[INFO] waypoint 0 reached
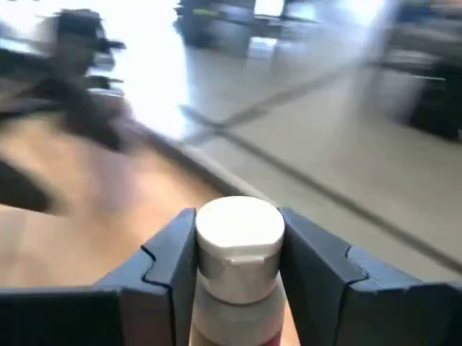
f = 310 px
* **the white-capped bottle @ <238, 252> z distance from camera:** 0.08 m
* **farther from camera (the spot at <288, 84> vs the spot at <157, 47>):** the spot at <157, 47>
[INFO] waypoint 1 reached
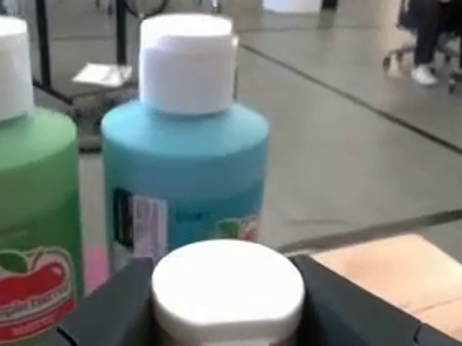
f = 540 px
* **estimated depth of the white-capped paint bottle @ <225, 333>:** 0.08 m
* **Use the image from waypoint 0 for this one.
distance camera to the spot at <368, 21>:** 4.32 m
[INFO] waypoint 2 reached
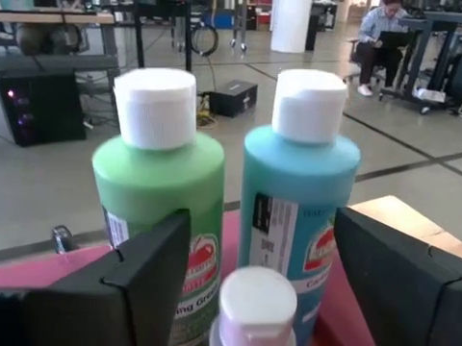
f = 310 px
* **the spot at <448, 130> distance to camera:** 2.75 m
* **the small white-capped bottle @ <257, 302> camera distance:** 0.11 m
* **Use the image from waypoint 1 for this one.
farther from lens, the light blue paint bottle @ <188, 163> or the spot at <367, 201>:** the spot at <367, 201>
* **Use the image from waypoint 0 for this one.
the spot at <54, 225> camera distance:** 0.37 m
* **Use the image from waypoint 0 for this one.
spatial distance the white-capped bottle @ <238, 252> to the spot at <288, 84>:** 2.90 m
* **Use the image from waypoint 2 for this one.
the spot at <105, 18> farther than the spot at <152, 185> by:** 2.10 m
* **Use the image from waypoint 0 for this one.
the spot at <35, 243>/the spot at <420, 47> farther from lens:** the spot at <420, 47>
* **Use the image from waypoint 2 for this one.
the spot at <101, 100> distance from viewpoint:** 2.72 m
